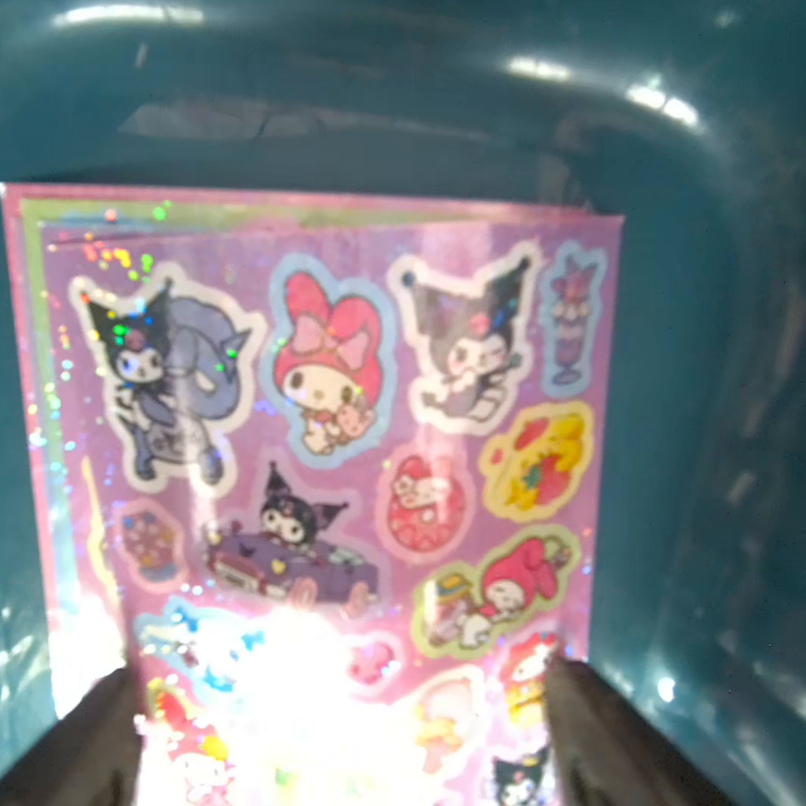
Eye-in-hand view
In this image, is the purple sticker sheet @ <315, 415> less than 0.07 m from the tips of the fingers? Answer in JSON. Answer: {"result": true}
